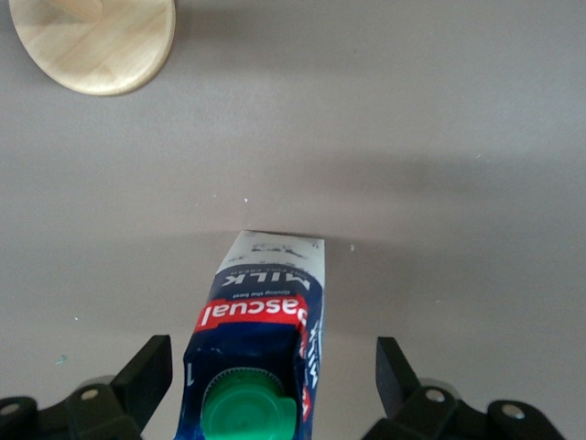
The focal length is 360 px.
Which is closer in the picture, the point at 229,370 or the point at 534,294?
the point at 229,370

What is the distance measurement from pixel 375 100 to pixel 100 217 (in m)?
0.26

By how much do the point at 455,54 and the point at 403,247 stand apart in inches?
6.41

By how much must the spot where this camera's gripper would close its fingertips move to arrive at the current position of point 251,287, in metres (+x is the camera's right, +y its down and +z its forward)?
(-0.012, -0.031, 0.013)

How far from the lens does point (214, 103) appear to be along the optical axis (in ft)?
0.96

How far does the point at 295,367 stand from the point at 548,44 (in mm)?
310

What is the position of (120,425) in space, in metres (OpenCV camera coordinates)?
(-0.042, 0.048, 0.084)

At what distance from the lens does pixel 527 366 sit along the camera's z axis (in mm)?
340

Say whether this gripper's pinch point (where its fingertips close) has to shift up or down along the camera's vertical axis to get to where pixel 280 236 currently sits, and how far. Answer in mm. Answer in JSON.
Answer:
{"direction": "up", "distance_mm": 52}

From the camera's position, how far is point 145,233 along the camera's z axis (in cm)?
32.1

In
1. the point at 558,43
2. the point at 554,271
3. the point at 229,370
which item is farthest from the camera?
the point at 554,271

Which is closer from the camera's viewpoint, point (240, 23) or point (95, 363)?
point (240, 23)

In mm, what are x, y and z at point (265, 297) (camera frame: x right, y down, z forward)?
(-14, 34, 167)

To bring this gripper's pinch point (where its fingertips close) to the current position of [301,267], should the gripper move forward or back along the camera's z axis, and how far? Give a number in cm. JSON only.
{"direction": "forward", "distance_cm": 5.4}

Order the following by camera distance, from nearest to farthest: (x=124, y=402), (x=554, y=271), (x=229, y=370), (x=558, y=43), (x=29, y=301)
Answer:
(x=124, y=402), (x=229, y=370), (x=558, y=43), (x=554, y=271), (x=29, y=301)

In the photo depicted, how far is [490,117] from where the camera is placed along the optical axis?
0.947 ft

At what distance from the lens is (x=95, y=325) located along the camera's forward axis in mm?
345

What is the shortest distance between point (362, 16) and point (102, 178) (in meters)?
0.26

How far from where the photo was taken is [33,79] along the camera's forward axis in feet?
0.96

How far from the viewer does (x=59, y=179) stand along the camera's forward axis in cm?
31.1

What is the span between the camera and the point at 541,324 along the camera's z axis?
0.33 m

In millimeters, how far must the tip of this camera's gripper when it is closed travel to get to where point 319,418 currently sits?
242

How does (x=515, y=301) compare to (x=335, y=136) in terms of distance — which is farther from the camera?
(x=515, y=301)

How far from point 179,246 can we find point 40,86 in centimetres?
17.5

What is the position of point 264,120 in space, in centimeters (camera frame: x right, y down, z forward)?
(-2.6, -8.6, 29.5)

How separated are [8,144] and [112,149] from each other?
0.299 ft

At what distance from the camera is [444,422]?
3.69 inches
